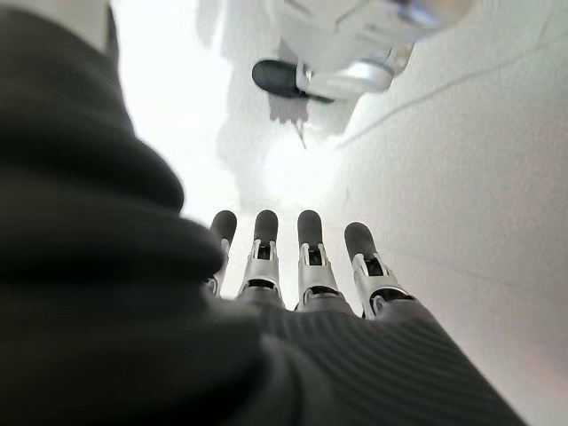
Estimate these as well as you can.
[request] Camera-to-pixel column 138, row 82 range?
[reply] about 552mm
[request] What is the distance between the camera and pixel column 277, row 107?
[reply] about 546mm
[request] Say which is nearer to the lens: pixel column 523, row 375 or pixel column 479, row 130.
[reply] pixel column 479, row 130
